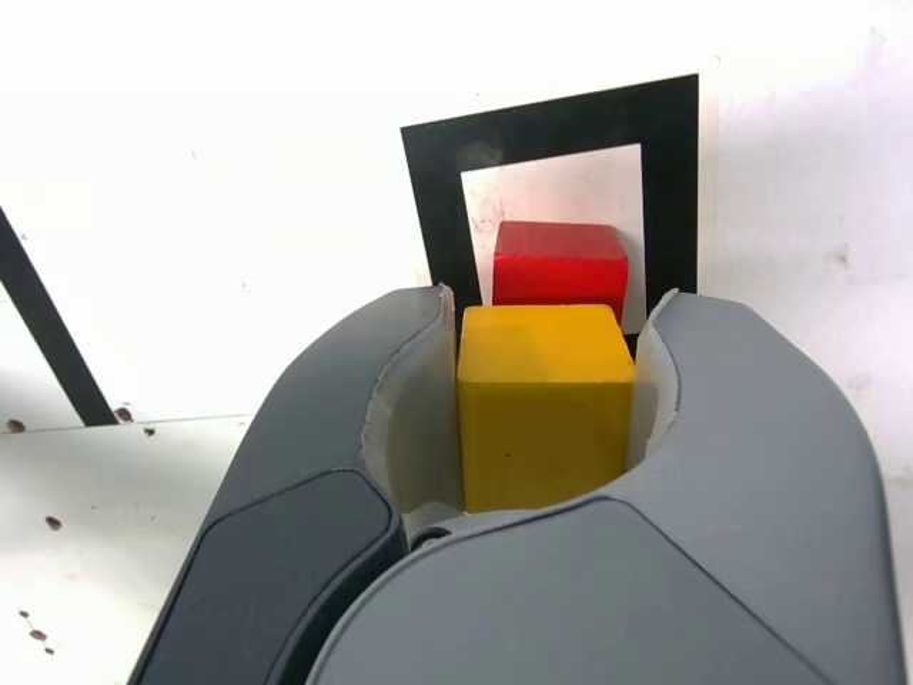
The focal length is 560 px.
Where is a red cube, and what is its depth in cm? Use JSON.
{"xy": [547, 263], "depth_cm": 16.5}
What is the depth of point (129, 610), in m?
0.342
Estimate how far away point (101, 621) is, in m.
0.352
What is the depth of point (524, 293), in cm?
17.0
